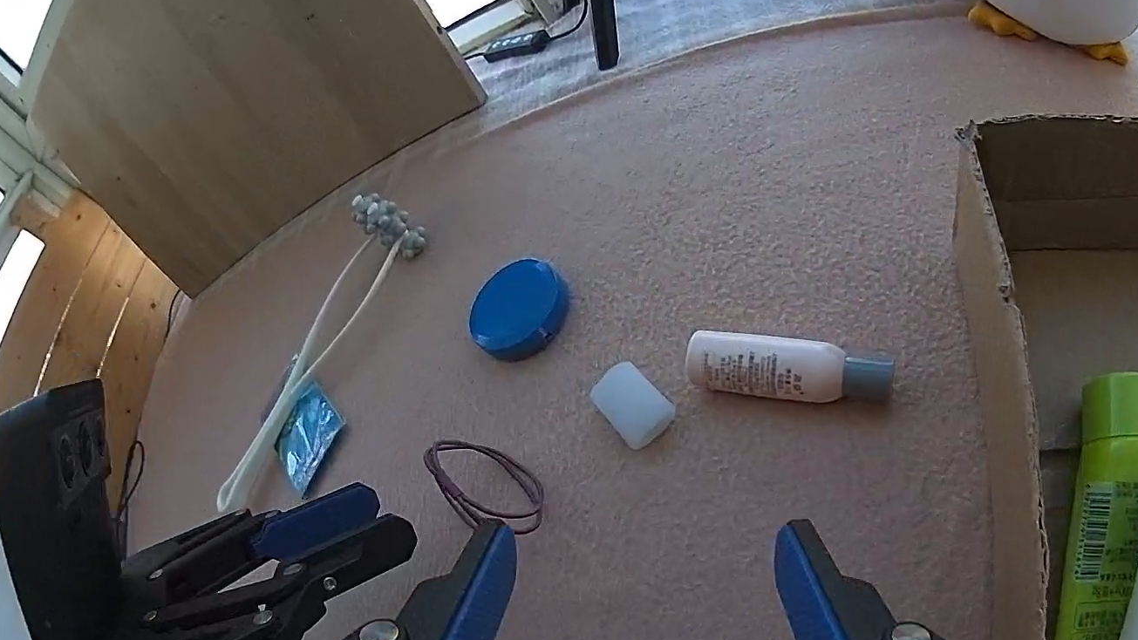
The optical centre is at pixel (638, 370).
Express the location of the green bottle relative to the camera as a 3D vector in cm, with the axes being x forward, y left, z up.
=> (10.6, -12.6, -3.6)
